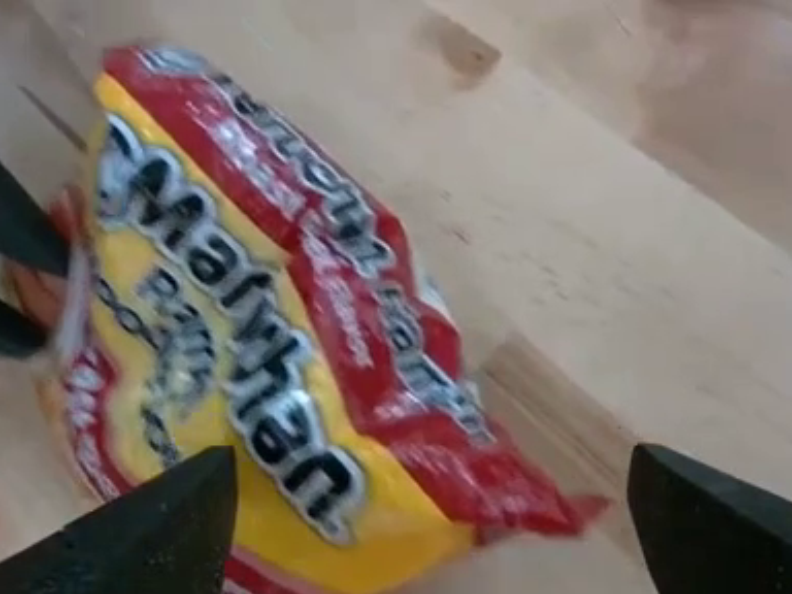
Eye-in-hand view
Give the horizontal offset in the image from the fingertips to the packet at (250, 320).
0.035 m to the left

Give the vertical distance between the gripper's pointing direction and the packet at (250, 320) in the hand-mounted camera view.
0.023 m up

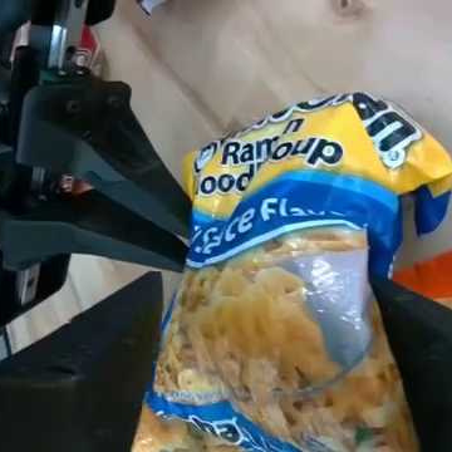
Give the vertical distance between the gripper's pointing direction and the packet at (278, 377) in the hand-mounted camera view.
0.010 m down

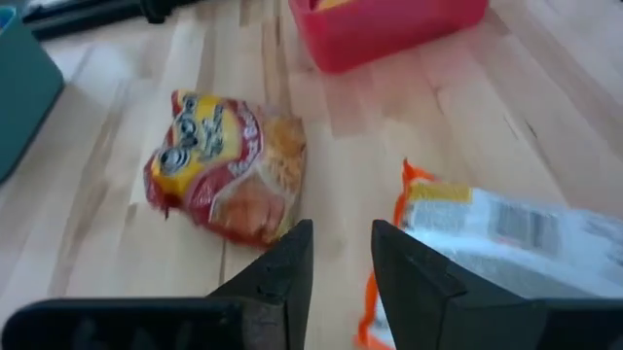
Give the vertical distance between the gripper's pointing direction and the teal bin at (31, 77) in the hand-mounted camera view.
0.043 m up

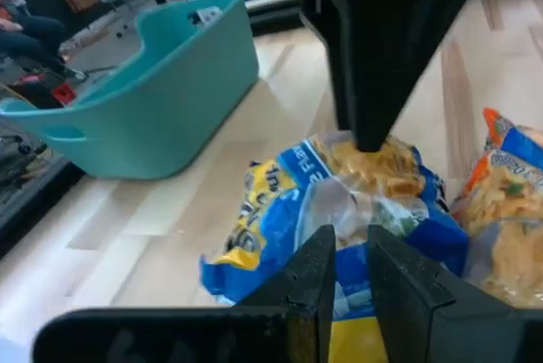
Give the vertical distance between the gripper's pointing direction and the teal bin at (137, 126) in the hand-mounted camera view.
0.013 m up

